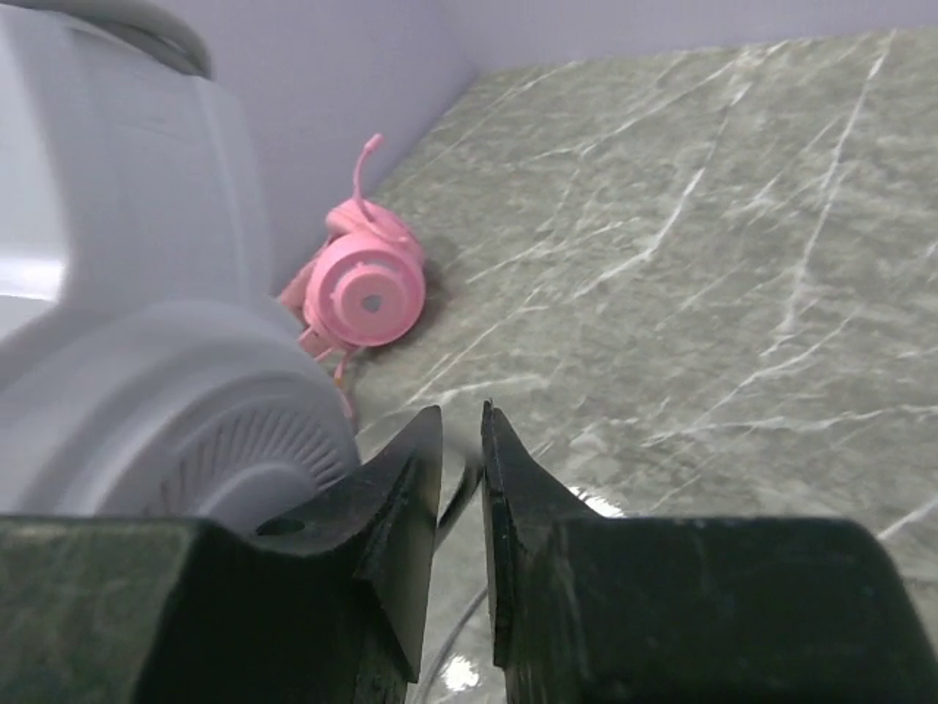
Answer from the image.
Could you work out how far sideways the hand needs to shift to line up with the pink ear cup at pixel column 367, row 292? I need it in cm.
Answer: left: 9.6 cm
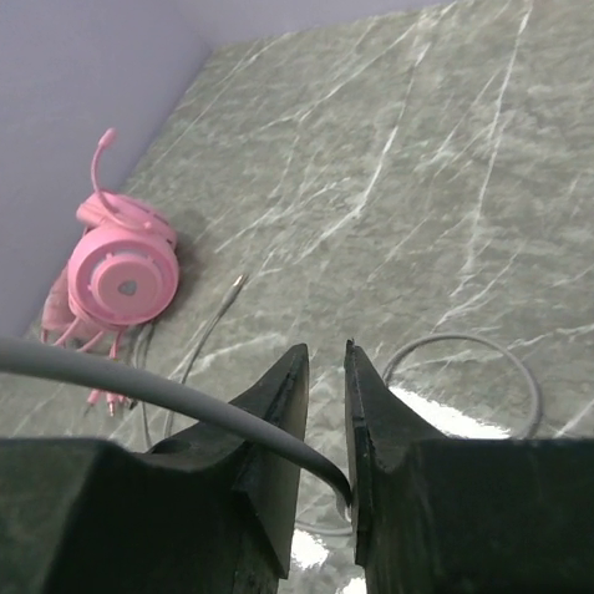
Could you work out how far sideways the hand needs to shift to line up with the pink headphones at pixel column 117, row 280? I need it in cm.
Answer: left: 21.3 cm
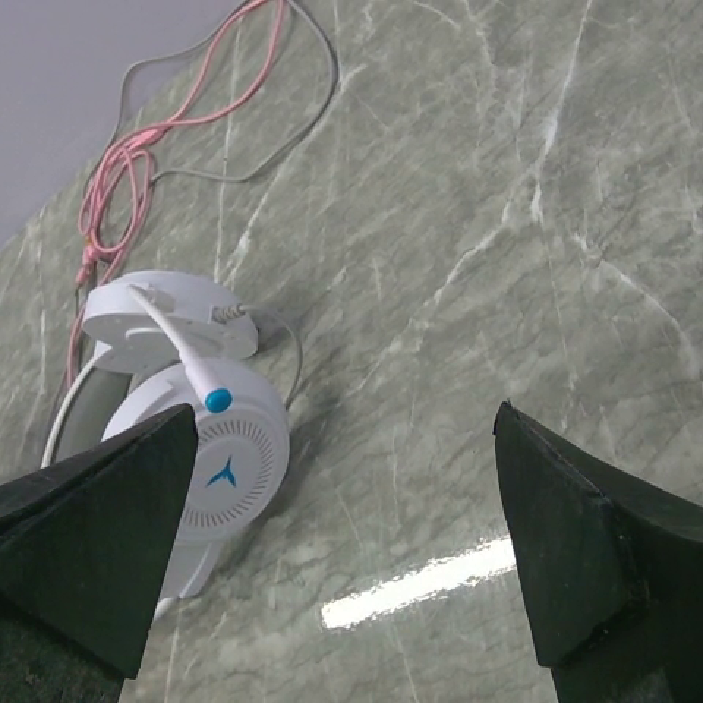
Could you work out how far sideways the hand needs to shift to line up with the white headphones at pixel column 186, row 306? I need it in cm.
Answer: left: 9.0 cm
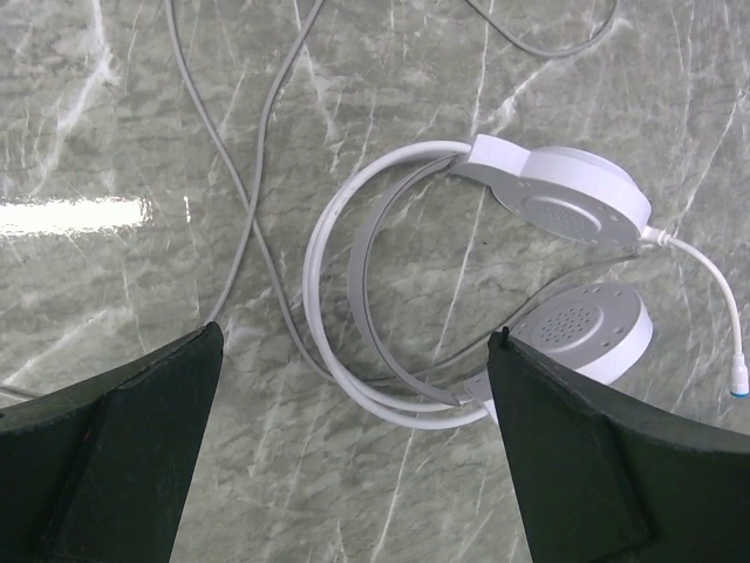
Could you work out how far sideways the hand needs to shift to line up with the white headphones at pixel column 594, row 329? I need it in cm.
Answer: right: 14.6 cm
